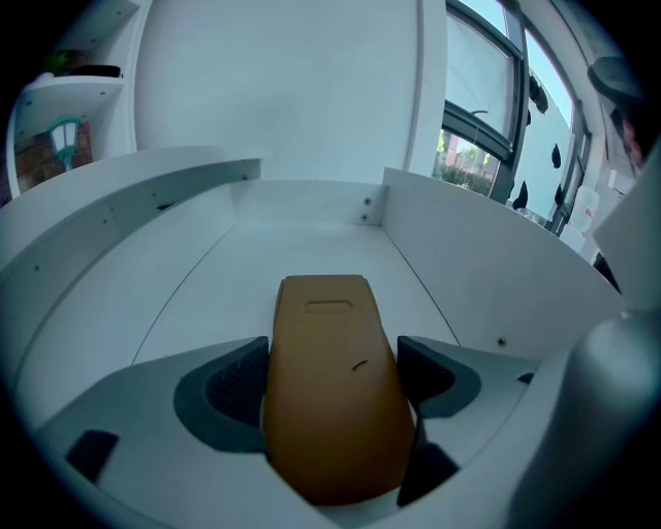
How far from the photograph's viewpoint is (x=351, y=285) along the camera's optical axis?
0.115 m

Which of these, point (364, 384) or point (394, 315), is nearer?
point (364, 384)

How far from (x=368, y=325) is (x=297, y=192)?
238 mm

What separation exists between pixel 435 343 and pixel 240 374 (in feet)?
0.313

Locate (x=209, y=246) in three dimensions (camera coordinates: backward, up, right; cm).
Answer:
(-18.9, 2.2, -17.7)

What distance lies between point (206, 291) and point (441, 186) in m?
0.270

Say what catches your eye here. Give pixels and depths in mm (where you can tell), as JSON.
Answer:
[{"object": "brown case", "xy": [334, 382], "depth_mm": 67}, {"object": "open white drawer", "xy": [485, 274]}]

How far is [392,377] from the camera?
69 mm

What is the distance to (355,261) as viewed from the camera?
20.0cm

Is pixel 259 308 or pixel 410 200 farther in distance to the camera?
pixel 410 200

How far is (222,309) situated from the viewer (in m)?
0.124

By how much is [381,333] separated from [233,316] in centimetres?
12.2

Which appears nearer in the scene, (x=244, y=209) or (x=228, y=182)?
(x=228, y=182)

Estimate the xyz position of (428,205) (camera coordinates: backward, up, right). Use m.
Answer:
(-0.159, 0.066, 0.111)

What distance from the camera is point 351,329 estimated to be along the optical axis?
0.094 metres

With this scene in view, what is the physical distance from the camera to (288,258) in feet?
0.632

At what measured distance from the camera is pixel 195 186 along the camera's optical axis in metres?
0.141

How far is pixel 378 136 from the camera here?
1.205ft
